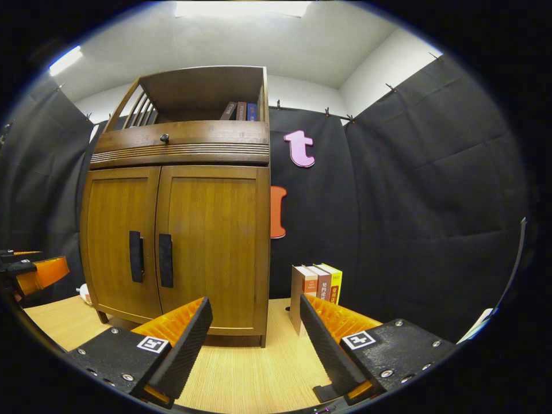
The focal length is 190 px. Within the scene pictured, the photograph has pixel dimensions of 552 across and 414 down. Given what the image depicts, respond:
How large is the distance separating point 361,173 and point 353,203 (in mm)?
246

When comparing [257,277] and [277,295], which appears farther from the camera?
[277,295]

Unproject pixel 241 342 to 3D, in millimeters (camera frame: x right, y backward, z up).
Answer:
(-96, -455, -520)

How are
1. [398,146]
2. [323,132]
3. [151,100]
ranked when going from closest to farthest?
[151,100] → [398,146] → [323,132]

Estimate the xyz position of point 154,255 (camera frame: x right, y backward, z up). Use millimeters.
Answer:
(-306, -380, -142)

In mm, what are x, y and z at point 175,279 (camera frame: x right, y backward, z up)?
(-250, -380, -211)

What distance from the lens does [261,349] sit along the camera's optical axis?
416 mm

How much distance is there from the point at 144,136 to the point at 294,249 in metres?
0.967

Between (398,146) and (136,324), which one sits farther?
(398,146)

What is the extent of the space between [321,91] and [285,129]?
136.3 cm

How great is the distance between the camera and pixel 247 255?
426mm

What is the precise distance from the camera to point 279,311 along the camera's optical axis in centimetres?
73.6

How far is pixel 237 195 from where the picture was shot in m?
0.443

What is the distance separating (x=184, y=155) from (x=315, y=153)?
94.2cm

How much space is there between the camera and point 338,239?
3.543 ft

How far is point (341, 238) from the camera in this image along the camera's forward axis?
42.65 inches

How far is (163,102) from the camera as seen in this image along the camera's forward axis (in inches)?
28.78

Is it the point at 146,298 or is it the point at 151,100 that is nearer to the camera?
the point at 146,298

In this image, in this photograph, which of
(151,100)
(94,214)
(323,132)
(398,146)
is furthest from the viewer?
(323,132)

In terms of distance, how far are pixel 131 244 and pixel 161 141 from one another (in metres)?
0.326

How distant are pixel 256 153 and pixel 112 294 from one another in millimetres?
646

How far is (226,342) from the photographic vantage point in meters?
0.446

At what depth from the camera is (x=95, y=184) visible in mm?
347
